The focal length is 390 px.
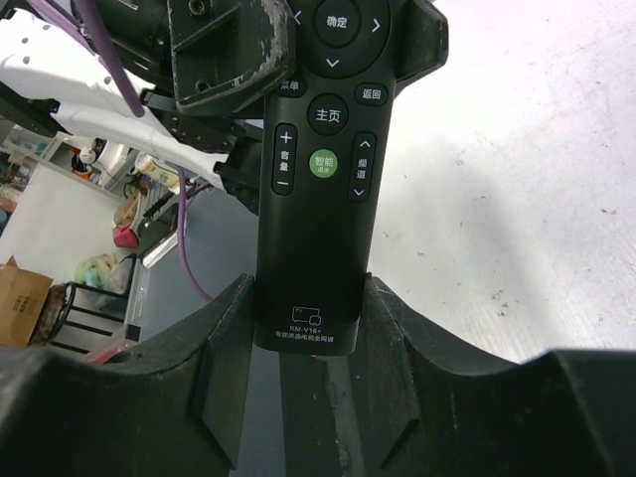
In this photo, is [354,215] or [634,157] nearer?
[354,215]

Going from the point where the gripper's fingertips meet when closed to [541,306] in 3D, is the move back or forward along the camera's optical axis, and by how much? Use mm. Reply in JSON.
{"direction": "forward", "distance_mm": 146}

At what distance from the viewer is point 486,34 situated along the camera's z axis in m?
0.453

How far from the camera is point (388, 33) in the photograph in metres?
0.117

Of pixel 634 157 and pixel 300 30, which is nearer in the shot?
pixel 300 30

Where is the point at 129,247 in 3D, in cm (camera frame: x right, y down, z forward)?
(-125.0, 7.3, 261.5)

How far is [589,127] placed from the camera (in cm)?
32.6

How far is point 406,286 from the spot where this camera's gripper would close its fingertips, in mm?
256

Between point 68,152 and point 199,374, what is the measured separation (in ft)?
10.999

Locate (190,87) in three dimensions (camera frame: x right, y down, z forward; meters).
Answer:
(-0.049, -0.058, 0.151)

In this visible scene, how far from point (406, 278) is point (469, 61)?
27.1 cm

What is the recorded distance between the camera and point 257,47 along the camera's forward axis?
10.7 centimetres

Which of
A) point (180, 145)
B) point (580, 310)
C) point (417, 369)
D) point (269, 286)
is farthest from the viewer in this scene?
point (180, 145)

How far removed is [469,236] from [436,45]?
0.925 feet

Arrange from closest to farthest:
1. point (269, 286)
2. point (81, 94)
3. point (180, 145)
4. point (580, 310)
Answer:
point (269, 286), point (580, 310), point (81, 94), point (180, 145)

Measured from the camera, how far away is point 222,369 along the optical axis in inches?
3.65

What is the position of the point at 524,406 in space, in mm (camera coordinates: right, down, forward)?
(23, 19, 42)

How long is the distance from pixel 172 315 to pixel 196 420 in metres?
0.662

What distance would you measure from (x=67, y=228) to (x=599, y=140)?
2857mm

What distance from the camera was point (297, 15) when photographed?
0.114 meters

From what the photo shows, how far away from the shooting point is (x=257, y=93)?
12.4cm

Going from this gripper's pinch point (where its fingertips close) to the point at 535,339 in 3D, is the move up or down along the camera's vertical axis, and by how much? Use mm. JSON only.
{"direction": "down", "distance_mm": 57}

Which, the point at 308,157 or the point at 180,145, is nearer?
the point at 308,157

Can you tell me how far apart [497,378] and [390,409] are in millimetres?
61

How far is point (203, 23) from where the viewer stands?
149mm

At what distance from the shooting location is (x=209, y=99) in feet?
0.451

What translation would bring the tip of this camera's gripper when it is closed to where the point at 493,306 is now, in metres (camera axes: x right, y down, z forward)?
(0.149, 0.038, 0.170)
